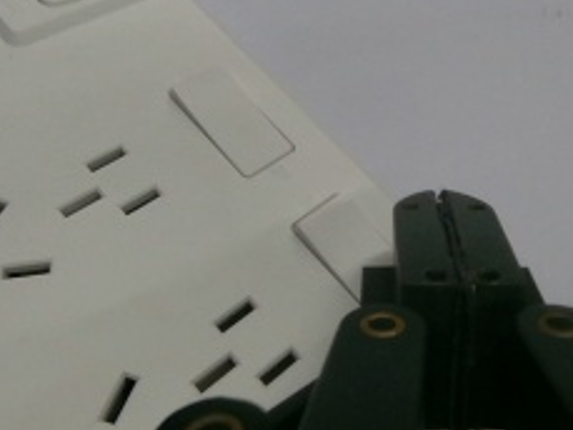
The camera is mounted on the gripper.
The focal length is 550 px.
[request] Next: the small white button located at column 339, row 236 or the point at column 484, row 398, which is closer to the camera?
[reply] Looks like the point at column 484, row 398.
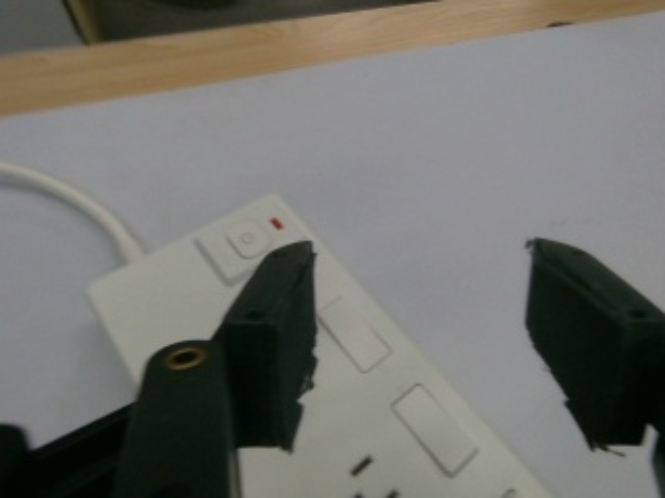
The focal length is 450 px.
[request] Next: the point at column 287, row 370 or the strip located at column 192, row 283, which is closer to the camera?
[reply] Looks like the point at column 287, row 370.
